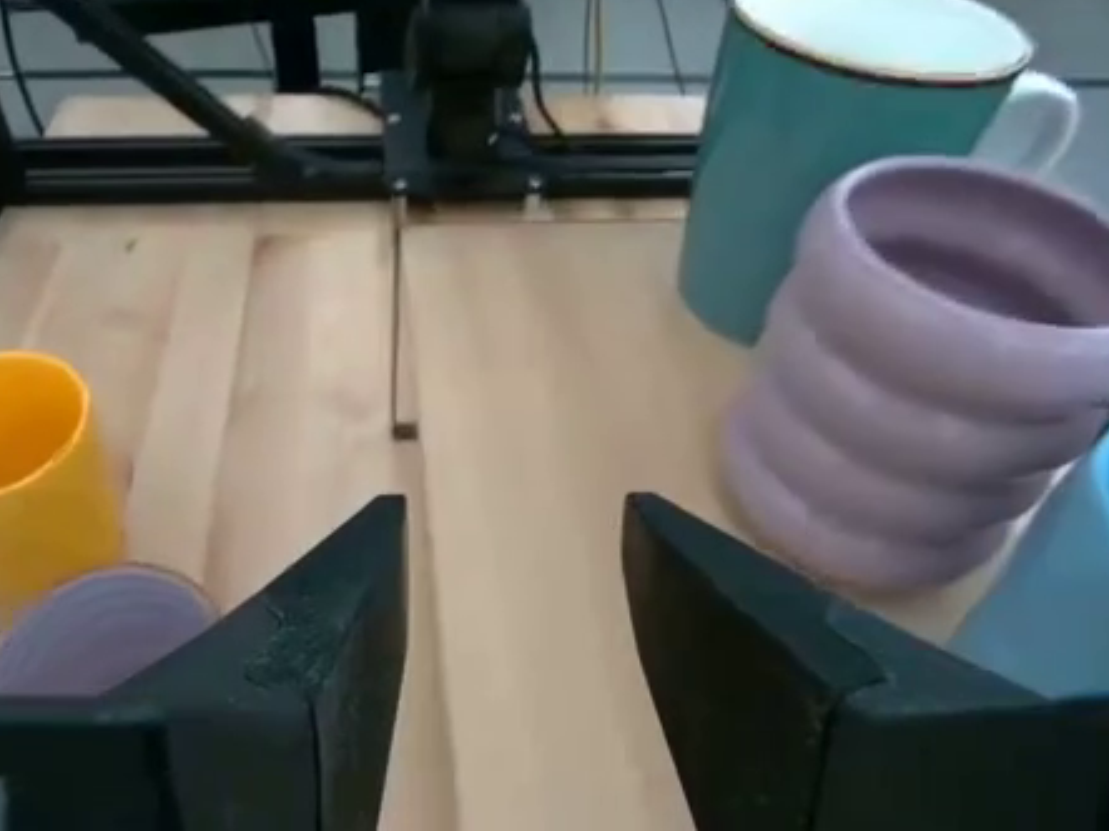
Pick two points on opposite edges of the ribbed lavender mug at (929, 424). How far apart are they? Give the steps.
Physical span ~ 12.2 cm
Opposite edges: (866, 589), (1024, 179)
Span in the image = sqrt((1024 - 866)**2 + (589 - 179)**2) = 439 px
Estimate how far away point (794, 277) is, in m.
0.221
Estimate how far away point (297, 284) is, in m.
0.573
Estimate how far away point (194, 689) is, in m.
0.059
